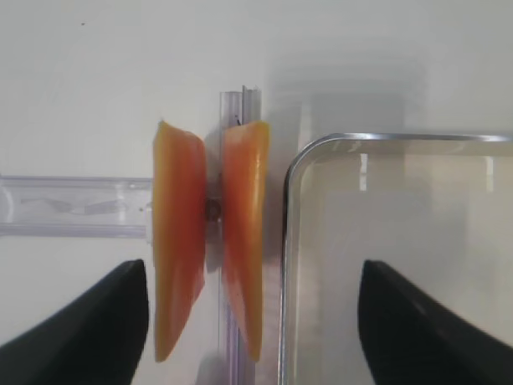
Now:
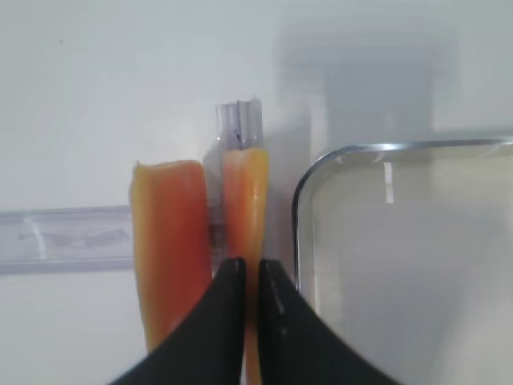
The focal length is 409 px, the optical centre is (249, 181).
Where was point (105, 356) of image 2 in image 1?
hidden
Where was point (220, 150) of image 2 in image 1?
[220, 132]
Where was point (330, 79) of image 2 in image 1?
[323, 75]
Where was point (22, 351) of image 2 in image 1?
[11, 312]
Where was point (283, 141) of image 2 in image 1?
[277, 128]
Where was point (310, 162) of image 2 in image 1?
[300, 149]
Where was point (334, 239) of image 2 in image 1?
[316, 220]
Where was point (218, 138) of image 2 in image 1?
[219, 122]
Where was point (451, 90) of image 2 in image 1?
[425, 94]
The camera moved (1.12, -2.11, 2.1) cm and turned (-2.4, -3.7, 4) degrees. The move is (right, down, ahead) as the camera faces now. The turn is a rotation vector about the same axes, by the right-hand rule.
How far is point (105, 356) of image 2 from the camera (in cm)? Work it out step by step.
In image 1: hidden, so can't triangulate
Depth ≈ 23.8 cm
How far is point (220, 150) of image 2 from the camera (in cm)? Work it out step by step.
In image 1: (220, 132)
Lens distortion: small
With the camera's turn undone = (220, 132) rotated by (2.4, 3.7, -4) degrees = (242, 116)
Disparity in y = 116 − 150 = -34 px
Pixels from centre = 116 − 181 = -65 px
Depth = (focal length × move down − pixels from centre × move ahead) / disparity = (409 × (-2.11) − (-65) × 2.1) / (-34) = (-862.99 − (-136.5)) / (-34) = -726.49 / (-34) = 21.4 cm
